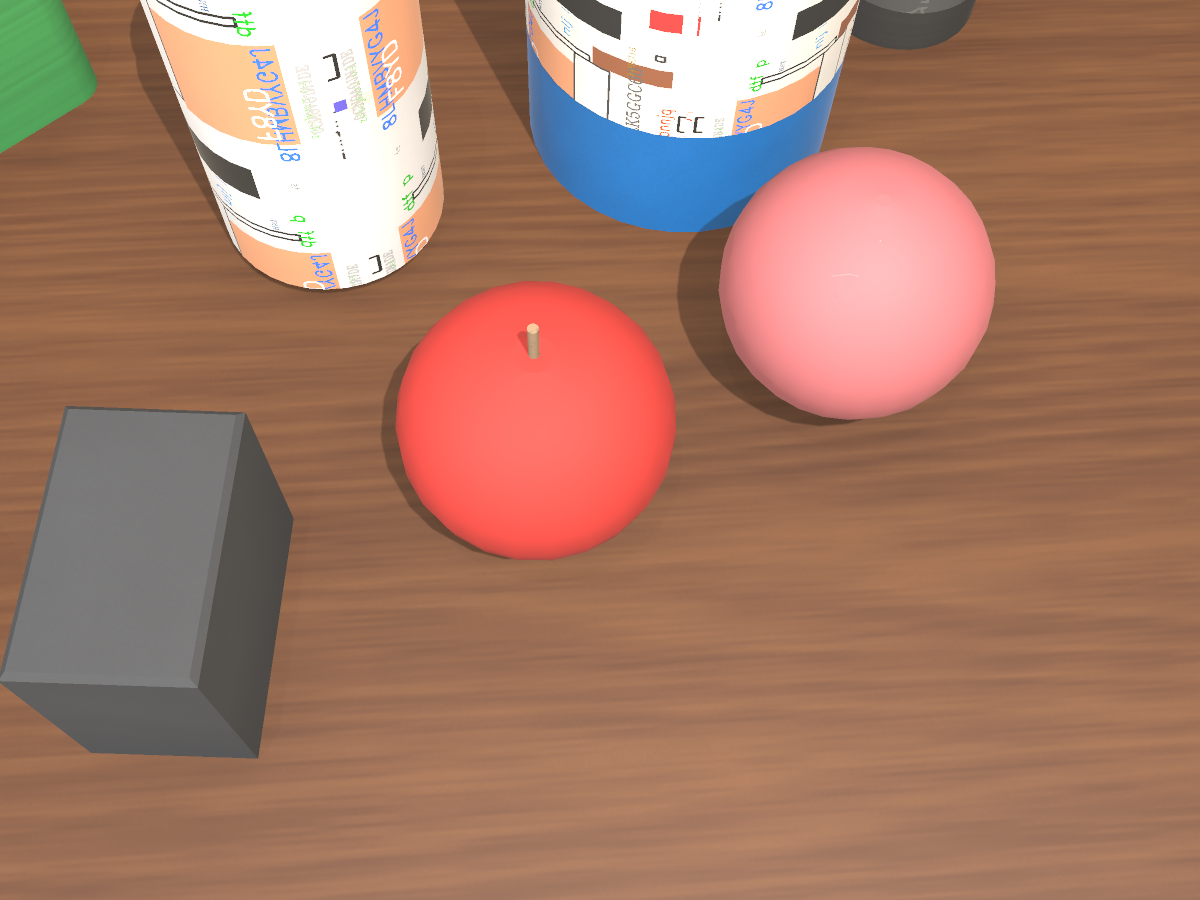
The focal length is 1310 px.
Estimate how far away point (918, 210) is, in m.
0.294
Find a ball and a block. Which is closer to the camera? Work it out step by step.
Ball: at (857, 283), depth ≈ 29.1 cm
Block: at (153, 584), depth ≈ 25.8 cm
Compare the depths: 25.8 < 29.1
Closer: block
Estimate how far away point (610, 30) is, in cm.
31.0
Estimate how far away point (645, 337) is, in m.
0.301
